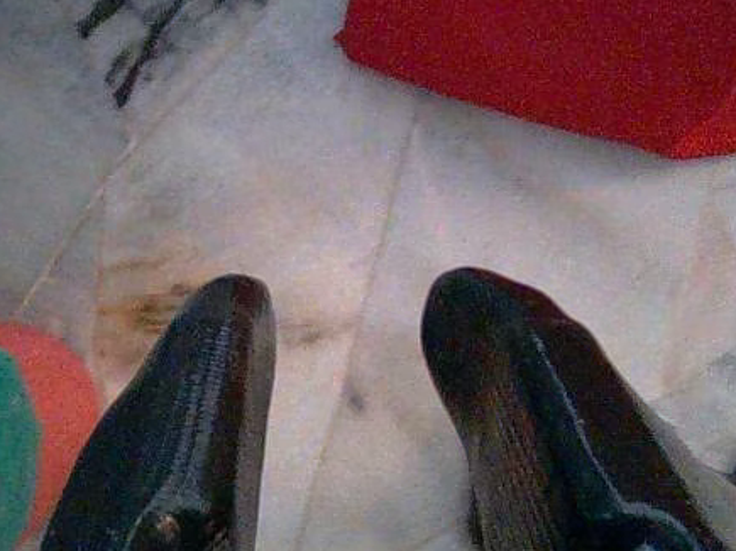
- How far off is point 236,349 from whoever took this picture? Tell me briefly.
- The depth is 7.3 centimeters.
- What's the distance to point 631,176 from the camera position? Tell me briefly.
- Roughly 62.3 centimeters.
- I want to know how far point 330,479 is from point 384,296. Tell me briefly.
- It's about 17.8 centimeters.
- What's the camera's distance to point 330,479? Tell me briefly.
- Roughly 64.2 centimeters from the viewpoint.
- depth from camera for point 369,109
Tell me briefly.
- Around 63.7 centimeters.
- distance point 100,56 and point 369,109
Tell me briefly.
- About 27.5 centimeters apart.
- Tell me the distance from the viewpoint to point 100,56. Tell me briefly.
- Point 100,56 sits about 65.1 centimeters away.
